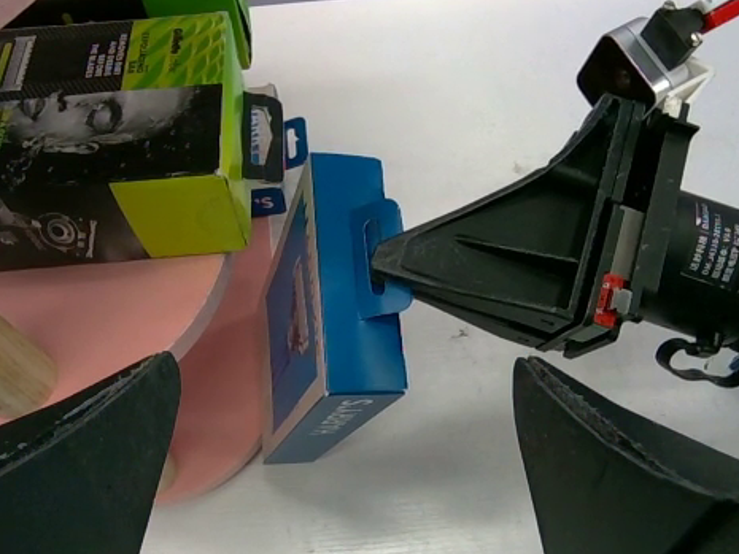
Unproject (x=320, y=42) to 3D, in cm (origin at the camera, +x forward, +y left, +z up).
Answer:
(64.8, 5.1, 24.1)

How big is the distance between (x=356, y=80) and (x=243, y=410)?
35.3 centimetres

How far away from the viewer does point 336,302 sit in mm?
251

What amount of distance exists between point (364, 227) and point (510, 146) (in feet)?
1.13

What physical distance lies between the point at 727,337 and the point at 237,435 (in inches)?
11.54

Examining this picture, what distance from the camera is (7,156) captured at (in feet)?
0.80

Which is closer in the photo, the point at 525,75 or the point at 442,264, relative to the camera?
the point at 442,264

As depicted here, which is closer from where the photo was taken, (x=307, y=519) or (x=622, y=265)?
(x=622, y=265)

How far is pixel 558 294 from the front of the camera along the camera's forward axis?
0.793 feet

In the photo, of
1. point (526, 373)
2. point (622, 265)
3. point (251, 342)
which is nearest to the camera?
point (526, 373)

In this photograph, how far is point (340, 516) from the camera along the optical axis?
0.41 meters

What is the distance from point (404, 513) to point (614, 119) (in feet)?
0.92

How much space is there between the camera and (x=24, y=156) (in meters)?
0.24

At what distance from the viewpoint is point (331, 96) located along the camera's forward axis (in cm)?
60.7

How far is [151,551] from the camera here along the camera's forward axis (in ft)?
1.30

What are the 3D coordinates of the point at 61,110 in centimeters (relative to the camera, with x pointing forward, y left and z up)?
(25.4, 12.5, 6.8)

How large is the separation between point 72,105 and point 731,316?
0.908 feet

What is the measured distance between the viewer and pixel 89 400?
0.11 meters

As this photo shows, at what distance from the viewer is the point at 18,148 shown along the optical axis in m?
0.24

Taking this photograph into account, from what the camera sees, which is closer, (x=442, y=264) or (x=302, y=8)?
(x=442, y=264)

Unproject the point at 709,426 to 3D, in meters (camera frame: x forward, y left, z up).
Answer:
(0.432, -0.238, -0.105)

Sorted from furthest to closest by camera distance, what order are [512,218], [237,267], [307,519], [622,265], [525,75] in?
[525,75]
[237,267]
[307,519]
[512,218]
[622,265]

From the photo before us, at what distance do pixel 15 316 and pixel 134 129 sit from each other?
0.325 ft
